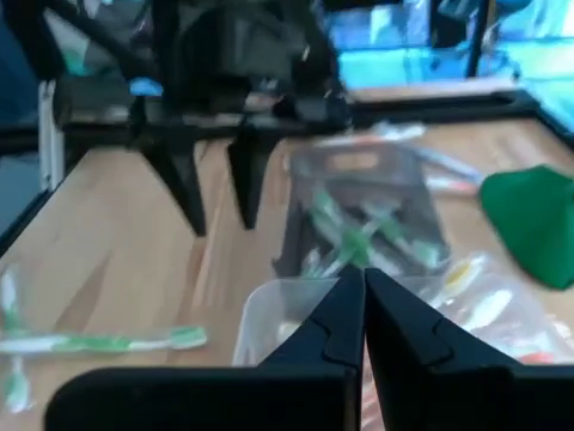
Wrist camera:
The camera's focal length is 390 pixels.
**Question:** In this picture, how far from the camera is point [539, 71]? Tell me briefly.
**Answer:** Looks like 294.3 cm.

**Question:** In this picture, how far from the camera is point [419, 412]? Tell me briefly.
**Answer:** Looks like 5.8 cm.

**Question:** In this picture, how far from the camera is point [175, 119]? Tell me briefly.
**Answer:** Looks like 24.7 cm.

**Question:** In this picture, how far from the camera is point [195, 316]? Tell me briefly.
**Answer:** Looks like 36.6 cm.

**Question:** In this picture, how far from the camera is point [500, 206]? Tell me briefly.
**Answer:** Looks like 41.6 cm.

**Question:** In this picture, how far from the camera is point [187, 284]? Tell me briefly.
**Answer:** Looks like 39.9 cm.

